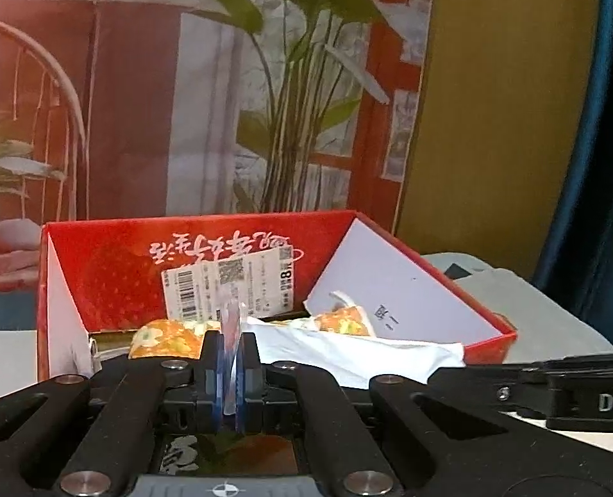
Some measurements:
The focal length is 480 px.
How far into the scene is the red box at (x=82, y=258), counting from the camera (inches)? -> Estimated at 15.0 inches.
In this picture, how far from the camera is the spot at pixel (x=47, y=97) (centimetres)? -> Roughly 50.8 centimetres.
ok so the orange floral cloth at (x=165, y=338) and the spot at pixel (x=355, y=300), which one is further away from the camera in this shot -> the spot at pixel (x=355, y=300)
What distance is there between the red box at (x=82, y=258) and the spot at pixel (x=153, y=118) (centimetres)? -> Straight line: 27.3 centimetres.
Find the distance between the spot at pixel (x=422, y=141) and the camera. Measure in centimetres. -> Roughly 78.1 centimetres.
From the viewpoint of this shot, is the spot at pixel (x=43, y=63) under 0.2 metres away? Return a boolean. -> False
